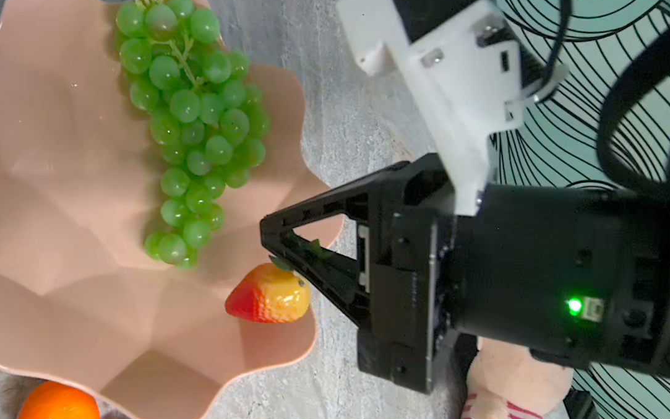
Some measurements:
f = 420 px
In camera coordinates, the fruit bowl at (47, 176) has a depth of 8.8 in.
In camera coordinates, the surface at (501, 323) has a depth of 6.3 in.
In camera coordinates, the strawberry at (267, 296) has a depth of 8.5 in.
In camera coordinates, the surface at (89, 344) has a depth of 7.8 in.
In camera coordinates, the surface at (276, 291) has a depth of 8.6 in.
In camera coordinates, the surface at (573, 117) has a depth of 24.5 in.
